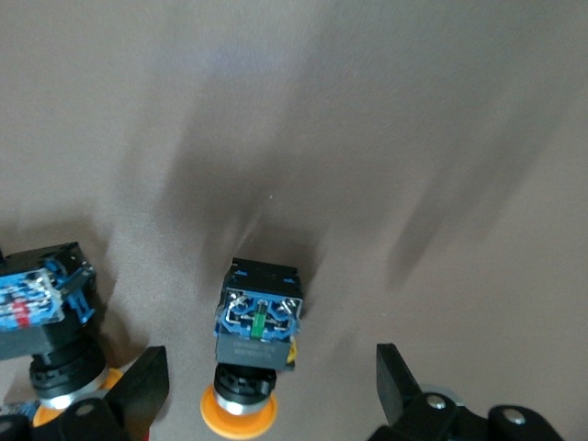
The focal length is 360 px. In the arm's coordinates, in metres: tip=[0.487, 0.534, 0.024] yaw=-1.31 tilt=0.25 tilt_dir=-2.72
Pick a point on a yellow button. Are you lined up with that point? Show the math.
Yellow button: at (258, 344)
Spot straight below the gripper: (272, 351)
Offset right in the image ≈ -0.006 m
Offset up in the image ≈ 0.008 m
Image right, in the arm's axes = (cos(yaw), sin(yaw)) = (cos(-1.31), sin(-1.31)) = (0.258, -0.966)
Image up, in the arm's axes = (-sin(yaw), cos(yaw)) = (0.966, 0.258)
Move = offset right · image right + offset up · image up = -0.006 · (0.258, -0.966) + 0.008 · (0.966, 0.258) = (0.006, 0.008) m
Target = tip + move = (0.487, 0.534) + (0.006, 0.008) = (0.493, 0.542) m
Length of the move = √(0.006² + 0.008²) = 0.010 m
Lined up (within 0.02 m)? 0.010 < 0.02, so yes
